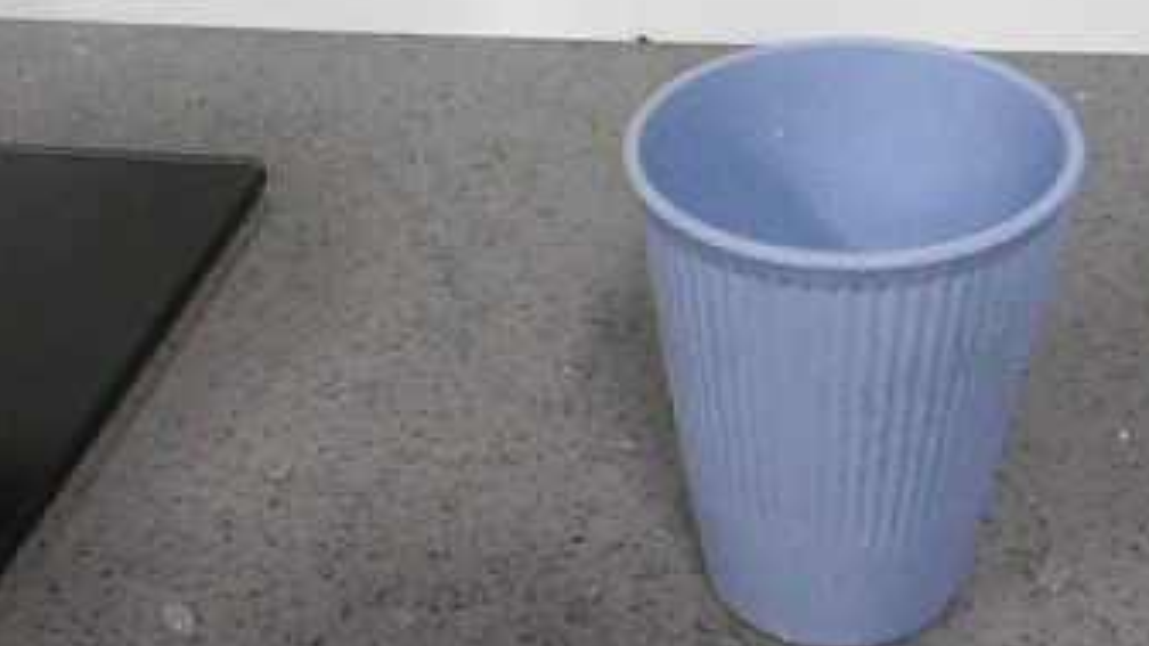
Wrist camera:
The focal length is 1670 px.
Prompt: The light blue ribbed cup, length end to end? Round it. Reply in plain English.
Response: It's 12 cm long.

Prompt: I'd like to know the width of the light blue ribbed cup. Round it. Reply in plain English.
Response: 7 cm wide.

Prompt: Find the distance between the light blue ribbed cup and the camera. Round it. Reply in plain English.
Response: I'd estimate 34 cm.

